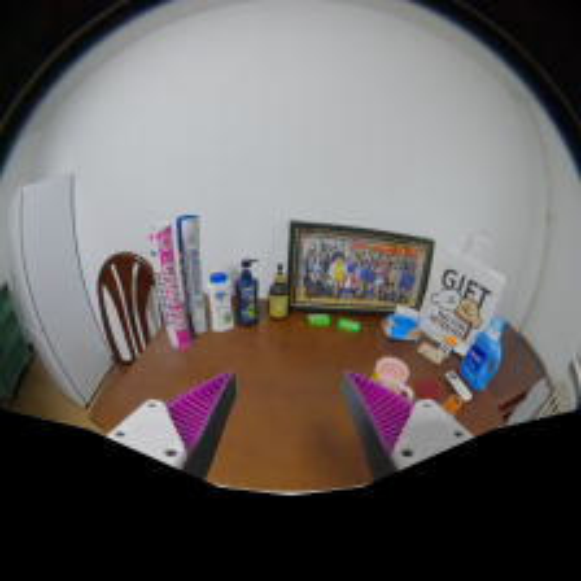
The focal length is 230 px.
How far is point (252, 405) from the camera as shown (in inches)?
20.11

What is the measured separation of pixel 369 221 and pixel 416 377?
62.3cm

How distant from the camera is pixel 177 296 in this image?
0.599 meters

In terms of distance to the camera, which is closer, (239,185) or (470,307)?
(470,307)

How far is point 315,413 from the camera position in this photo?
1.643 ft

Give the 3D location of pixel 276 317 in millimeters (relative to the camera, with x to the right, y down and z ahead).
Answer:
(-60, 108, 857)

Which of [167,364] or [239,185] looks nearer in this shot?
[167,364]

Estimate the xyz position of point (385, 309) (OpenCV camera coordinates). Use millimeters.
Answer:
(401, 89, 917)

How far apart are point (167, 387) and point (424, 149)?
1303mm

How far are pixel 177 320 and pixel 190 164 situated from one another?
2.044ft

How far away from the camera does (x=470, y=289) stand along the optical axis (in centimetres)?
62.5

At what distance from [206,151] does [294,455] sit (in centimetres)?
103.5

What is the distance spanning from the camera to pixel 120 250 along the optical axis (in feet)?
2.917

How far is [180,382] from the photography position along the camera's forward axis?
541mm

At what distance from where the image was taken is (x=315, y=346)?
740 mm

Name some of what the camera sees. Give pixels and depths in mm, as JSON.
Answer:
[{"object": "wooden table", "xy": [273, 416], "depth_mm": 487}]

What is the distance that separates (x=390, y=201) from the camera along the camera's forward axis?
0.830 metres

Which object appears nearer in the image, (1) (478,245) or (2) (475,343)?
(2) (475,343)
